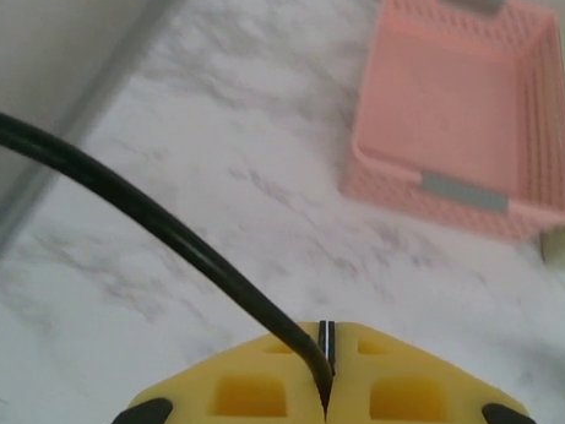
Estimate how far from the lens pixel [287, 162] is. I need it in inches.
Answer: 19.2 in
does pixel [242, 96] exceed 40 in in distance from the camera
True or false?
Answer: false
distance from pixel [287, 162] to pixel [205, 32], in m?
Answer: 0.196 m
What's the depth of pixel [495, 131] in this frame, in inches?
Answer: 21.1 in
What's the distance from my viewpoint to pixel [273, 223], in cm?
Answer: 45.4 cm
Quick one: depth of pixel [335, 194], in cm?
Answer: 47.6 cm
